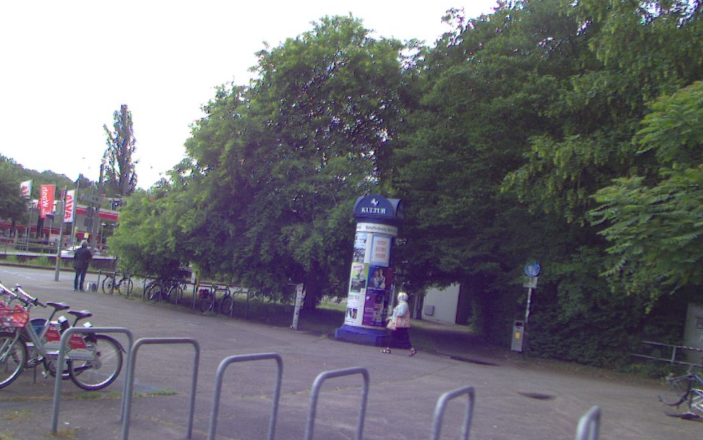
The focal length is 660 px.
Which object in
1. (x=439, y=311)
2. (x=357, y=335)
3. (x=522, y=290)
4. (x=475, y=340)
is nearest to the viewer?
(x=357, y=335)

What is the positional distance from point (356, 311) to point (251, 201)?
5.65 m

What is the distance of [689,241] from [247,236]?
13.7 m

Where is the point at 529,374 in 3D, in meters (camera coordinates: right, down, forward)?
(4.24, 3.61, 16.34)

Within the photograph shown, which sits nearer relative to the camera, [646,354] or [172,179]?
[646,354]

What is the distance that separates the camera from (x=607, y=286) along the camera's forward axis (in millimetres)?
19725

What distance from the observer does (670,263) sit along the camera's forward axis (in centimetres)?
1085

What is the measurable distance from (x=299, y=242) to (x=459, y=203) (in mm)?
5097

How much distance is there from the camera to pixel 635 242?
35.3ft

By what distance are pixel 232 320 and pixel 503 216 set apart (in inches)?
353

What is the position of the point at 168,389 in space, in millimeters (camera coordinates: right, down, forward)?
(-2229, 1973, 7671)

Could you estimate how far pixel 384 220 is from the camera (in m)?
18.9

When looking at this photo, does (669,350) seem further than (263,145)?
No

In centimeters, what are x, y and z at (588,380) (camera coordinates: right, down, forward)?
(572, 379, 1675)

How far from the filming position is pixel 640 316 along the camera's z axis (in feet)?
63.9

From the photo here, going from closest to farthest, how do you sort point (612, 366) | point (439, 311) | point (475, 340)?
point (612, 366), point (475, 340), point (439, 311)

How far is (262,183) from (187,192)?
304 centimetres

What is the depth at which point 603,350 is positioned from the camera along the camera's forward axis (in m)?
20.0

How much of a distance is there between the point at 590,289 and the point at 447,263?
155 inches

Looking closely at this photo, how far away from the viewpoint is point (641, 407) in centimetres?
1156

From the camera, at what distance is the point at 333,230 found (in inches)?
815

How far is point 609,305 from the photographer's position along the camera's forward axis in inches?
772
